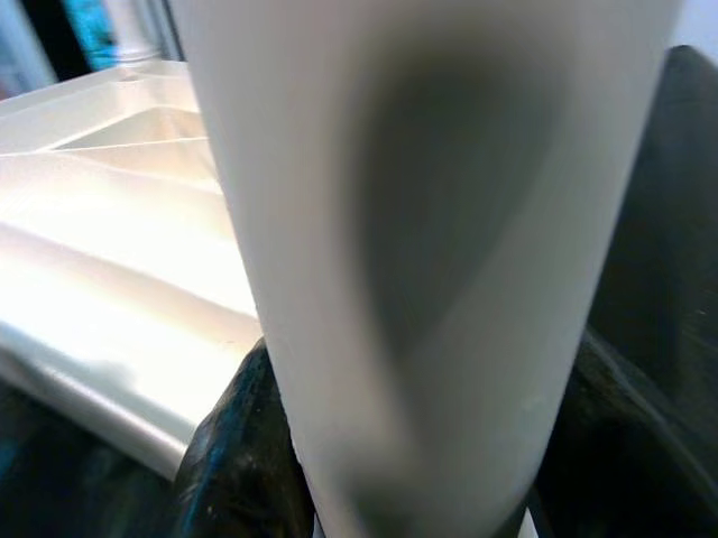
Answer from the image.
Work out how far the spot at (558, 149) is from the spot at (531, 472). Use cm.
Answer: 4.3
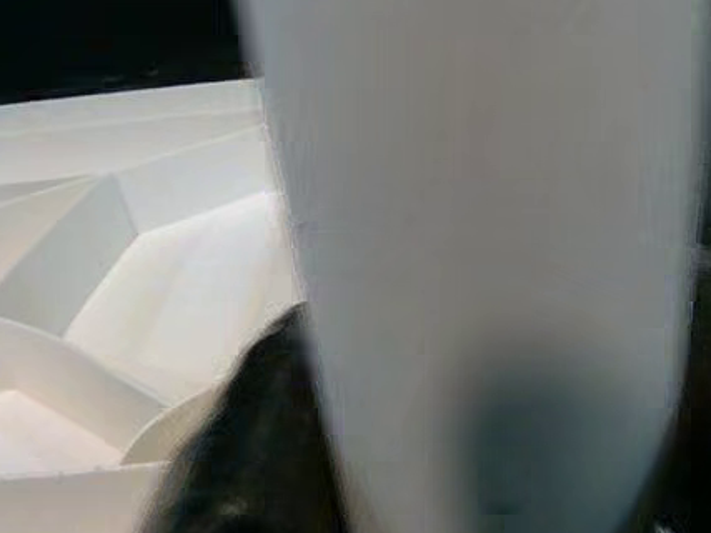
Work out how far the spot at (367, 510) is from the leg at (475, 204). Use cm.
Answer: 3.2
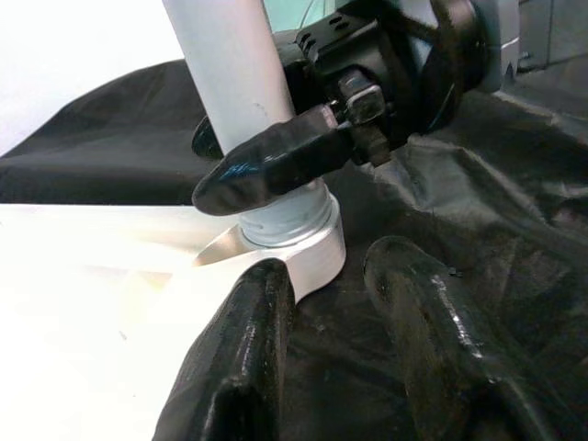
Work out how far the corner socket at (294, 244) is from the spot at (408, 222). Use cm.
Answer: 7.6
